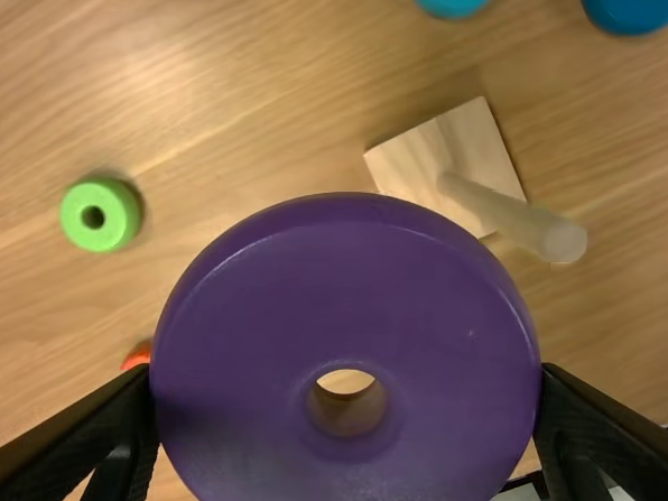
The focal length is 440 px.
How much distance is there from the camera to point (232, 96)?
29.5 centimetres

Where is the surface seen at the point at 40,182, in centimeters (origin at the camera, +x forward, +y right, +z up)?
(31.7, -21.3, 5.0)

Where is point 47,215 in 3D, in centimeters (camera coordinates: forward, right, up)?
(32.3, -21.1, 2.6)

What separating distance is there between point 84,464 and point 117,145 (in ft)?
0.957

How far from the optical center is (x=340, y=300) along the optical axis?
0.250 feet

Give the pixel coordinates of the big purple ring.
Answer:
(346, 279)

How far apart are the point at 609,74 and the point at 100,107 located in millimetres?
342

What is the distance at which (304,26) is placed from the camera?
28.2cm

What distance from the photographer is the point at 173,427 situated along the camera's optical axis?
0.269 feet

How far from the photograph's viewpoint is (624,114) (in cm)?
28.4

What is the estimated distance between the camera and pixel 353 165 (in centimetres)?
30.2

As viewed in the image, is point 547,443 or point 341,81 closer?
point 547,443

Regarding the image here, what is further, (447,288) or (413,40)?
(413,40)

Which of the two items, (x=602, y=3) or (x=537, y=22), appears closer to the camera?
(x=602, y=3)

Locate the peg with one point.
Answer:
[513,215]

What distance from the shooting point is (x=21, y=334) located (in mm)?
348

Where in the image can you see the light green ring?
[118, 228]

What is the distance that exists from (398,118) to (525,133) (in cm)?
8.6

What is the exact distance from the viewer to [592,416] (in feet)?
0.216

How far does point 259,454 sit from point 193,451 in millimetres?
12
